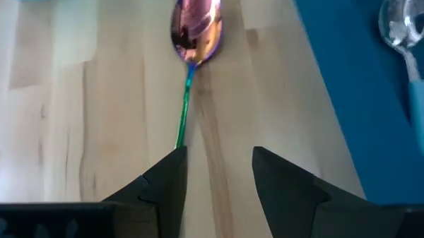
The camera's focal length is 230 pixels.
Query: Am I supposed to move up or down in my camera frame to point at the iridescent purple spoon at x=197, y=29? Tell me briefly.
Result: Up from the camera's view.
Query: How far in the gripper's pointing direction does the iridescent purple spoon at x=197, y=29 lie beyond the fingertips? Tell me briefly.
Result: About 8.7 centimetres along the axis.
Query: Lateral shift needed to align the end effector with the iridescent purple spoon at x=197, y=29? Tell me briefly.
Result: It's 1.2 centimetres left.
